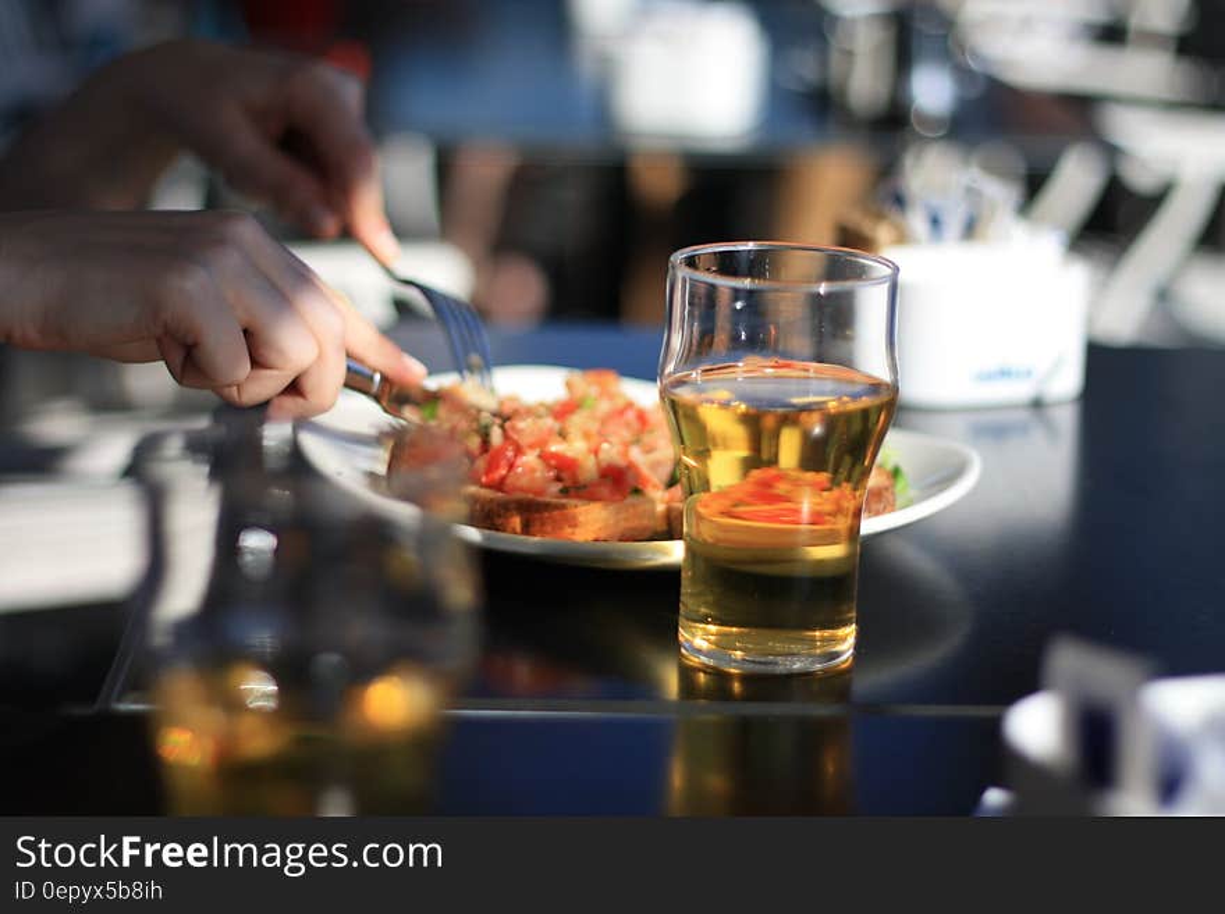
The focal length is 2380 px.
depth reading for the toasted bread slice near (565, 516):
0.837 metres
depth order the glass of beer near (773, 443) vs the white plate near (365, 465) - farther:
The white plate
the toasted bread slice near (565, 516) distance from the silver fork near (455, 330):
0.210 metres
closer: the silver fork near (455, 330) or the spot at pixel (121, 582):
The spot at pixel (121, 582)
